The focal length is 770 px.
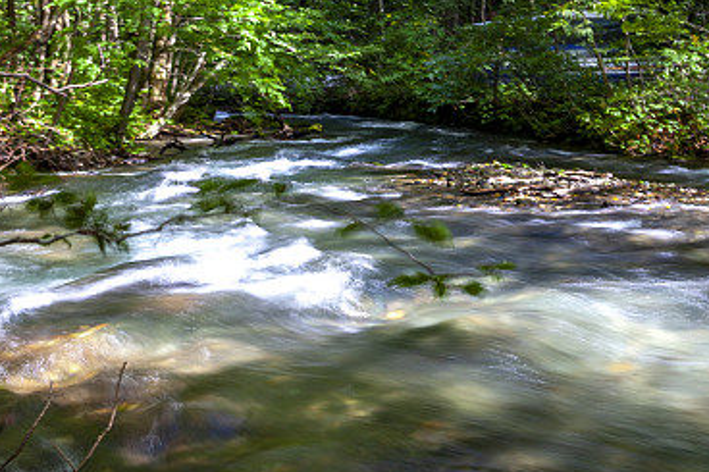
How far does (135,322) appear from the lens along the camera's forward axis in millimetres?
4541

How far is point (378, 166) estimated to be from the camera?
1151 centimetres

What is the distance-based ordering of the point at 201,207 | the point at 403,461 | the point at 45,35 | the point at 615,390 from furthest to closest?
the point at 45,35, the point at 201,207, the point at 615,390, the point at 403,461

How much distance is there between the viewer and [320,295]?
5202mm

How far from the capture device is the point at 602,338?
409 cm

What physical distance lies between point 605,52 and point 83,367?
34.5 feet

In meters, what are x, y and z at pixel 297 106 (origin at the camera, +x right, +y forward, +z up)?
(-1.61, 23.82, 3.95)

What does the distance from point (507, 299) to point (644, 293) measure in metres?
0.89

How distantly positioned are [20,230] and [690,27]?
8.86 meters

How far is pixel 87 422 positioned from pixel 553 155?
388 inches

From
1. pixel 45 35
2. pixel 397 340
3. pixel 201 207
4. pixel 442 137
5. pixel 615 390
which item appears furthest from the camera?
pixel 442 137

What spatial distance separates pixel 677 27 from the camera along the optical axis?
10.2 metres

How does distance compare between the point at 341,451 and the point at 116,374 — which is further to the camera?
the point at 116,374

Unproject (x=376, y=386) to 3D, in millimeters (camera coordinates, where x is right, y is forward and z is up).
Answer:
(122, 3628, -671)

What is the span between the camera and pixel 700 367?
11.7 feet

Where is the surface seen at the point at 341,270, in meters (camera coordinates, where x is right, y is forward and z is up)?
(-0.06, 5.69, -0.23)

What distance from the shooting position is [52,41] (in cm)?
1171

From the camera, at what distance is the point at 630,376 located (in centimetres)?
354

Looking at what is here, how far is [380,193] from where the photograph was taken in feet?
29.9

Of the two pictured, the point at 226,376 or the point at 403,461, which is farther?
the point at 226,376

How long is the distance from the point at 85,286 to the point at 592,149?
30.2 feet

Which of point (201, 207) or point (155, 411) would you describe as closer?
point (155, 411)

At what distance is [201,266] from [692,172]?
21.6 ft
